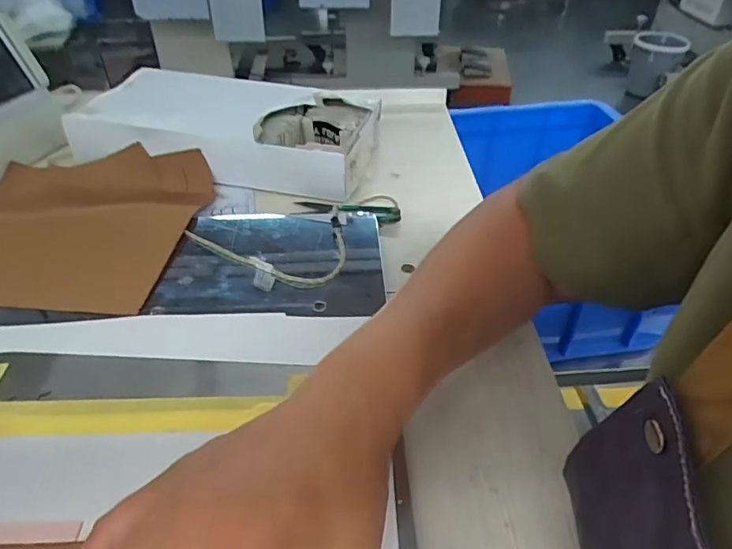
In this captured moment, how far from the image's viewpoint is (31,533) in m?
0.274

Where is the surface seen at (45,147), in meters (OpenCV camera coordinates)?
(-0.355, -0.141, 0.593)

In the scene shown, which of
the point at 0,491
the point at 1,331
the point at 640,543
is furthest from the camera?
the point at 1,331

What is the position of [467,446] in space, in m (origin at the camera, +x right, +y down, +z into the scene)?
(0.064, 0.110, 0.341)

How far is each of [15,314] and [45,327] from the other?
2.6 centimetres

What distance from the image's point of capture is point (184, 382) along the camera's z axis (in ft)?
1.143

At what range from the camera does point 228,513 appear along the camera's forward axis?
191 millimetres

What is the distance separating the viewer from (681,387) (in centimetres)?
20.0

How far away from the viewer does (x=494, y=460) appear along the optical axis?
1.092 feet

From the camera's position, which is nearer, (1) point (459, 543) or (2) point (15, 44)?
(1) point (459, 543)

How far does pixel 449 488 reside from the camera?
0.317 m

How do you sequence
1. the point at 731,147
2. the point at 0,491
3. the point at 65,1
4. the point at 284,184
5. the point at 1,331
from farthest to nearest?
the point at 65,1 → the point at 284,184 → the point at 1,331 → the point at 0,491 → the point at 731,147

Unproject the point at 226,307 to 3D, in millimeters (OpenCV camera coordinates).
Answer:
(-103, 24, 397)

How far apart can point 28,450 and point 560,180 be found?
0.349 m

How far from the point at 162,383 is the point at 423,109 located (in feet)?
1.660

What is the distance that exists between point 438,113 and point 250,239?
0.349m

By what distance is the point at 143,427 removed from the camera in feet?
1.058

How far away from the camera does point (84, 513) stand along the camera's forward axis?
0.283 meters

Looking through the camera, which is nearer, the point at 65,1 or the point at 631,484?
the point at 631,484

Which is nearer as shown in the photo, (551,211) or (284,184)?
(551,211)

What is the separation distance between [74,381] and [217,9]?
94.10 inches

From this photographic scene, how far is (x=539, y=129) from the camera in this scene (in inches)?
33.02

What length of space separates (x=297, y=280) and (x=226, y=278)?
0.058 meters
